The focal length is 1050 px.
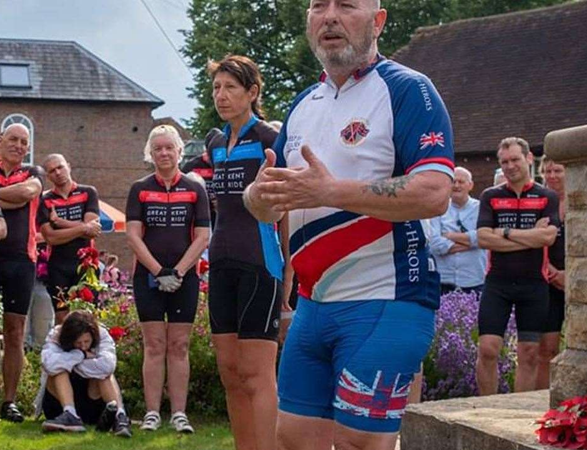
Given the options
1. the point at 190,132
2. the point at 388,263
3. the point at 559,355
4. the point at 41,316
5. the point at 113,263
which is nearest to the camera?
the point at 388,263

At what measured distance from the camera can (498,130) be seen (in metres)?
28.3

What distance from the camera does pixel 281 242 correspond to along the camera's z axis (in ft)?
22.3

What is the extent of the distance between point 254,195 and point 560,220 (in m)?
5.56

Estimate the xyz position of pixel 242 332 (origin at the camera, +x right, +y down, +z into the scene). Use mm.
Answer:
(-306, 652, 6298)

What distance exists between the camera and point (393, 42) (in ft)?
119

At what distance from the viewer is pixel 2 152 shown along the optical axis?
9.48 meters

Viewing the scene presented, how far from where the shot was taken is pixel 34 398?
9.96 m

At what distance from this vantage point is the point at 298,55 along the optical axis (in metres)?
34.9

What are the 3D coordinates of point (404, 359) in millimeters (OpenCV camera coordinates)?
(384, 468, 3665)

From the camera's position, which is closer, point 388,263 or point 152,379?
point 388,263

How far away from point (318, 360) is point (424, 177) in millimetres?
831

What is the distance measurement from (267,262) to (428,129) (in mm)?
1554

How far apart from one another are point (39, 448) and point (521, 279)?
407cm

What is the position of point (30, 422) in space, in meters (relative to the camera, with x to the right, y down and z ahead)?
(-2.28, 1.72, 8.87)

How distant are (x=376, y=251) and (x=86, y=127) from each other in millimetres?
39379

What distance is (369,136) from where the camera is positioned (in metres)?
3.80

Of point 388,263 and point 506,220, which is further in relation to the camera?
point 506,220

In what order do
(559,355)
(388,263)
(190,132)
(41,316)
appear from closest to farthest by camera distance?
(388,263) → (559,355) → (41,316) → (190,132)

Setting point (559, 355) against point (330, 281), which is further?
point (559, 355)

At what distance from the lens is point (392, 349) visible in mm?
3648

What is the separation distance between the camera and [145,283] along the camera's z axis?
345 inches

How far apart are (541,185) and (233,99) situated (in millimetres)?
3770
